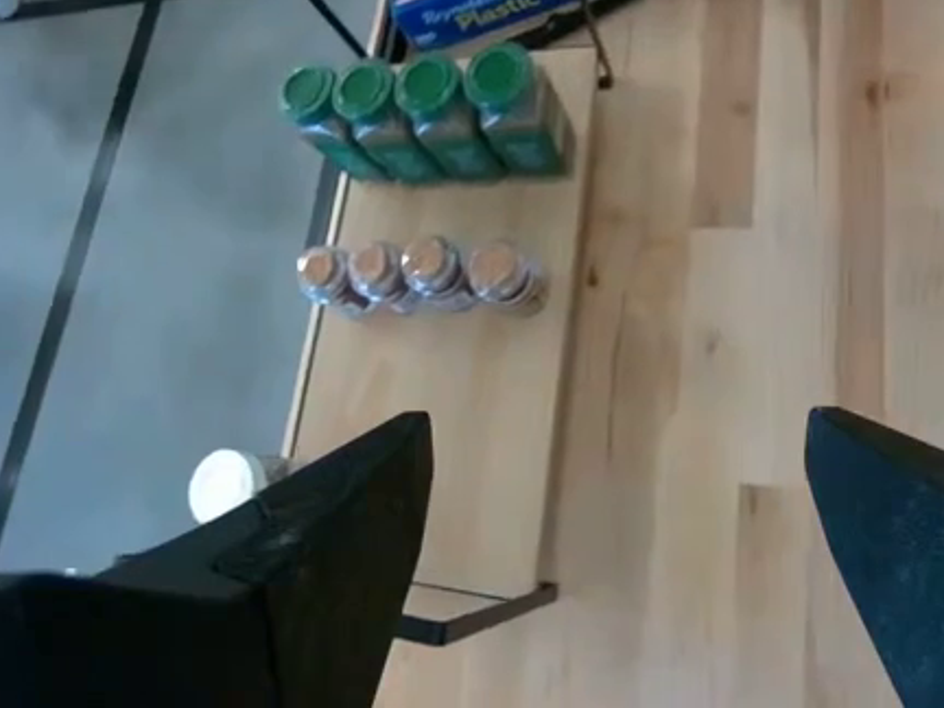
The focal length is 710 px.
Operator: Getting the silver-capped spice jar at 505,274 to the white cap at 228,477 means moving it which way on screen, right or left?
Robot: Left.
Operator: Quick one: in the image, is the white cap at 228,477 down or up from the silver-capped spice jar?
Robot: Down.
